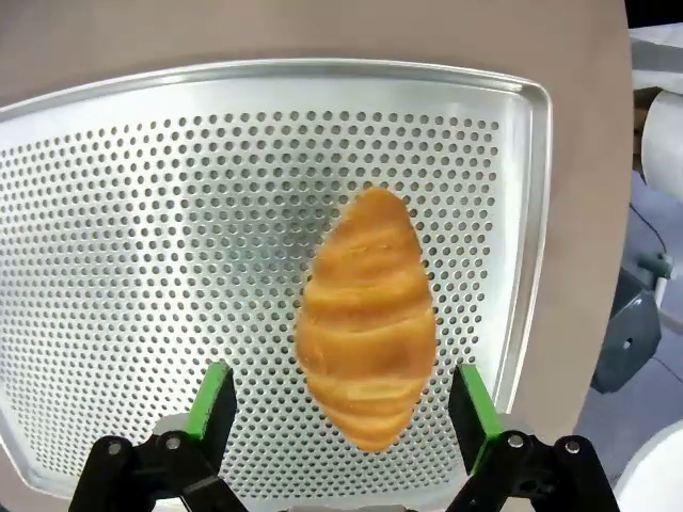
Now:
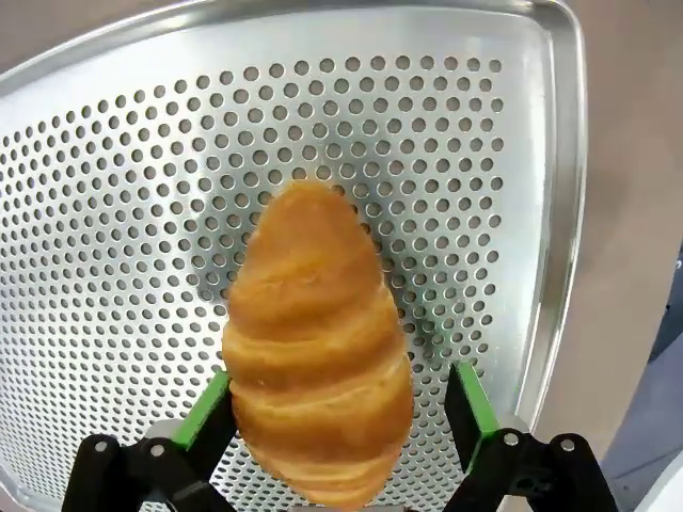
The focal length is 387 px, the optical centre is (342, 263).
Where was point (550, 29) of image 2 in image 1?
[531, 102]
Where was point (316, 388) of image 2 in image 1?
[384, 318]
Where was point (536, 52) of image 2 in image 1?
[519, 117]
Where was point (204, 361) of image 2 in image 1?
[274, 321]
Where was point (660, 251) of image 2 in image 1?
[605, 257]
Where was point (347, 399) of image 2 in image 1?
[403, 327]
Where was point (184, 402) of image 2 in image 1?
[247, 359]
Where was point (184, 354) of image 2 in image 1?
[258, 315]
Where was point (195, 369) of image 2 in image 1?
[265, 328]
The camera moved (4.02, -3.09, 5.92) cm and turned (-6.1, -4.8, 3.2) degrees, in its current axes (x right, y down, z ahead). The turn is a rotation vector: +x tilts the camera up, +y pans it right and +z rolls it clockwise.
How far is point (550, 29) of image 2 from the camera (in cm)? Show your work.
Same point in image 1: (531, 102)
Lens distortion: too large to triangulate
Estimated depth ≈ 10.4 cm
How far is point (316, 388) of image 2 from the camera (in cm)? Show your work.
Same point in image 1: (384, 318)
Lens distortion: small
Corrected for the turn = (384, 318) rotated by (6.1, 4.8, -3.2) degrees = (419, 274)
Shift in y = 274 − 388 = -114 px
Pixels from centre = 274 − 263 = 11 px
Depth = (focal length × move down − pixels from centre × move ahead) ÷ shift = (387 × (-3.09) − 11 × 5.92) ÷ (-114) = (-1195.83 − 65.12) ÷ (-114) = -1260.95 ÷ (-114) = 11.1 cm
